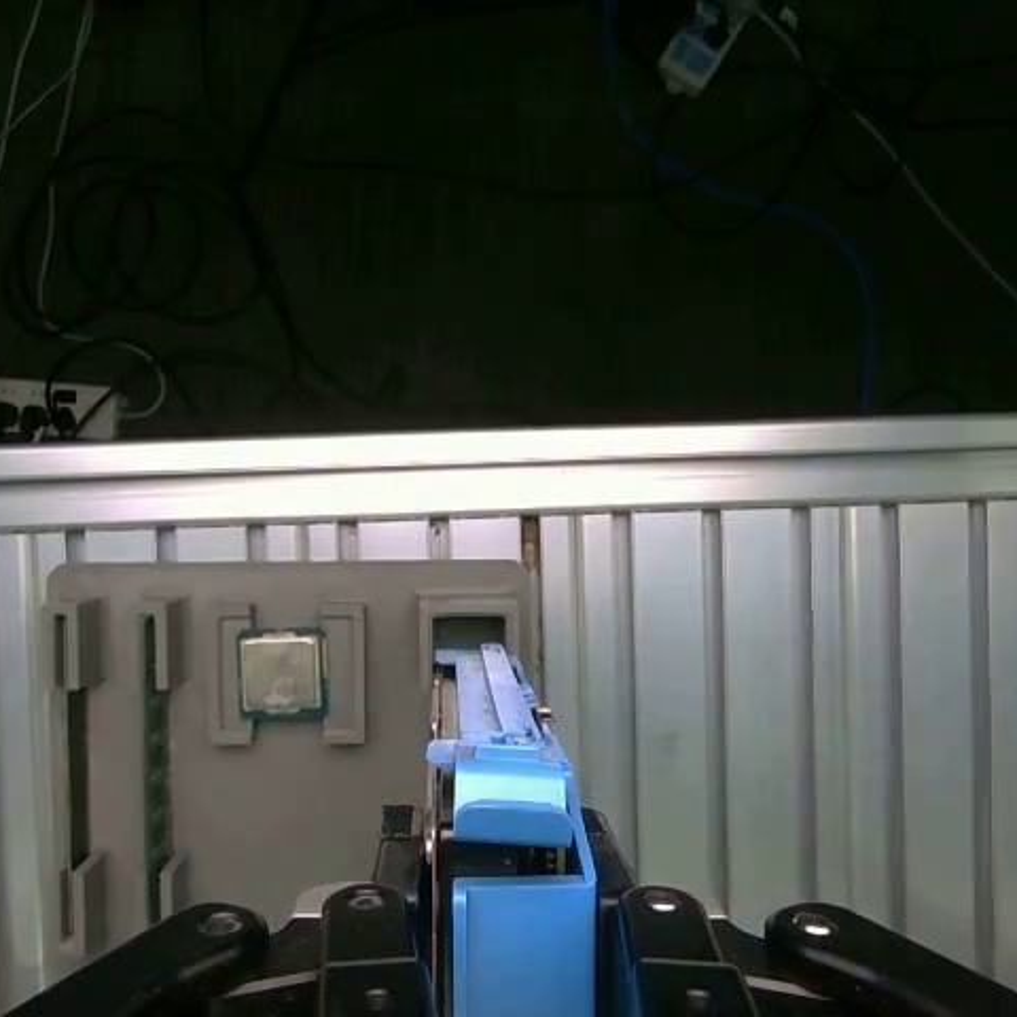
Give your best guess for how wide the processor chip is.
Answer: Around 3.6 centimeters across.
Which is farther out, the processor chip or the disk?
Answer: It would be the processor chip.
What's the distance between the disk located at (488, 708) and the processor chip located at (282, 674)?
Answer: Close to 17.7 centimeters.
